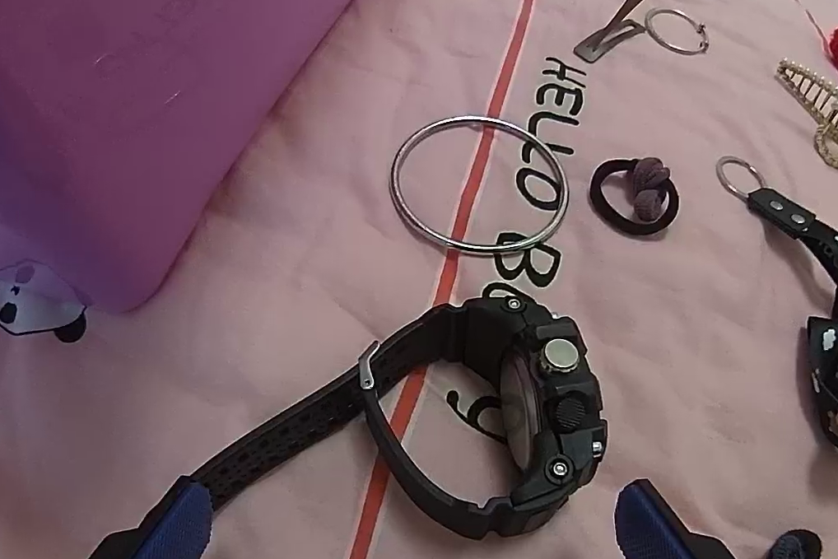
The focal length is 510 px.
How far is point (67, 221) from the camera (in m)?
0.11
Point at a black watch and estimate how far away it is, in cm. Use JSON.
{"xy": [530, 351], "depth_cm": 13.1}
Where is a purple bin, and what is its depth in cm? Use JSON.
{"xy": [36, 66], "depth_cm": 7.2}
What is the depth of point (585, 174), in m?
0.20
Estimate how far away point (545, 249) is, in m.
0.18
